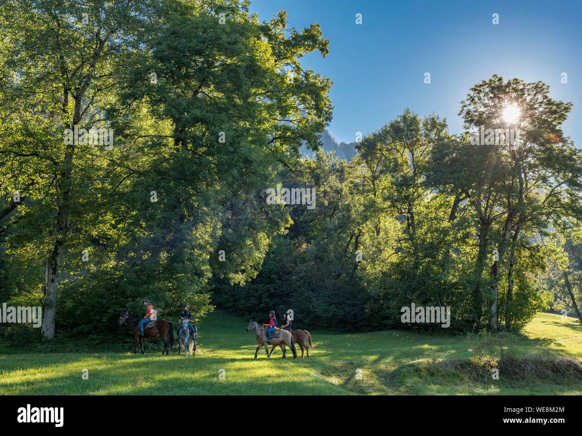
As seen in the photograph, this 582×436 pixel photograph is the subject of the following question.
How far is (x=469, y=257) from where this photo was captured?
32.5 meters

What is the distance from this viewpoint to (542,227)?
3024cm

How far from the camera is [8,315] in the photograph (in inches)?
959

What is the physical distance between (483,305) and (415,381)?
18.9 m

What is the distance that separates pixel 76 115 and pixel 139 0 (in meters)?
7.59

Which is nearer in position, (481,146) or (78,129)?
(78,129)

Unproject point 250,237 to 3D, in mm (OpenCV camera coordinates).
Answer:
(-2677, 1284, 27234)

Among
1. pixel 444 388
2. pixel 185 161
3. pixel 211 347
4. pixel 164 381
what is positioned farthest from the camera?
pixel 211 347

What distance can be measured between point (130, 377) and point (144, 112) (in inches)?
778

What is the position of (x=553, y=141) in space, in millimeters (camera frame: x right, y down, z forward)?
(19564, -5757, 31049)

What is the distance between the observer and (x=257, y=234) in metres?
28.1

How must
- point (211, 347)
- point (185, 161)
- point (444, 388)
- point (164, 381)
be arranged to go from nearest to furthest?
1. point (164, 381)
2. point (444, 388)
3. point (185, 161)
4. point (211, 347)

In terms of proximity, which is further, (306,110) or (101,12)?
(306,110)

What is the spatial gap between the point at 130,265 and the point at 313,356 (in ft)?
34.8

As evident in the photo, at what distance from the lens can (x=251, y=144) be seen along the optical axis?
23.3 metres

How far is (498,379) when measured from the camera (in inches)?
723

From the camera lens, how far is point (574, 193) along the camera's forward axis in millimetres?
30908

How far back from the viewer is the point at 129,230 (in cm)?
2172

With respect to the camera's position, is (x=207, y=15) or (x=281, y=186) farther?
(x=281, y=186)

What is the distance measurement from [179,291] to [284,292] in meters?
28.7

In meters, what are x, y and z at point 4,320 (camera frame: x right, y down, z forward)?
(-16.73, 5.97, 24.30)

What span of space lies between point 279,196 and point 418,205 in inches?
571

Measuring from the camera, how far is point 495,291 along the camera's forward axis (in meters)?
31.0
